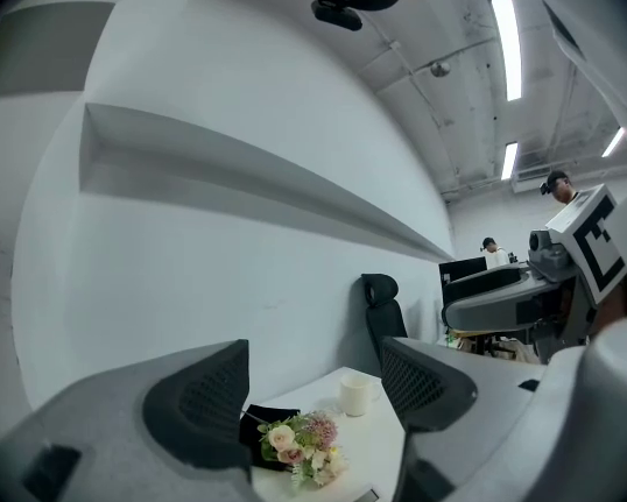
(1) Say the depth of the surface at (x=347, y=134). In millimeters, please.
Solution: 806
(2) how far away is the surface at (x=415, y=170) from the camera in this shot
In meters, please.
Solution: 1.883
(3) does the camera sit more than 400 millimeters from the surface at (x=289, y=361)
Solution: Yes.
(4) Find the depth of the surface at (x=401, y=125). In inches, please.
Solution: 81.4
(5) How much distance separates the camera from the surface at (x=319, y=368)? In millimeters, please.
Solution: 638
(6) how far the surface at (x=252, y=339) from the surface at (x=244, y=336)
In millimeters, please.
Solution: 30
